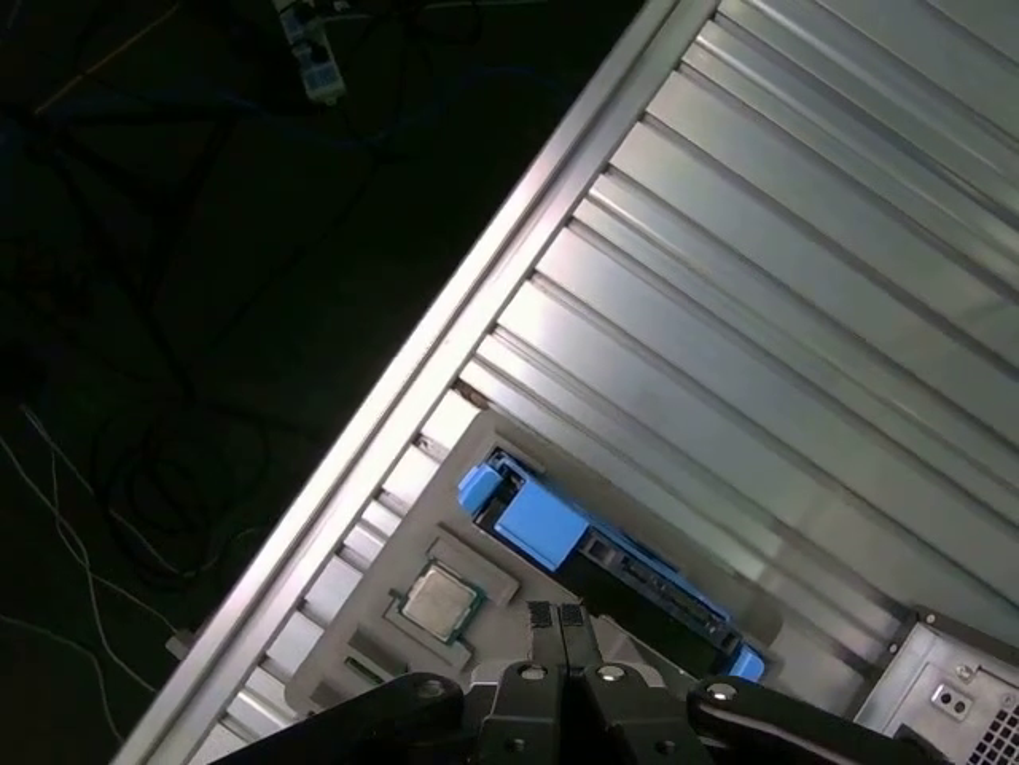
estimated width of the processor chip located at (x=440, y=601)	3.6 centimeters
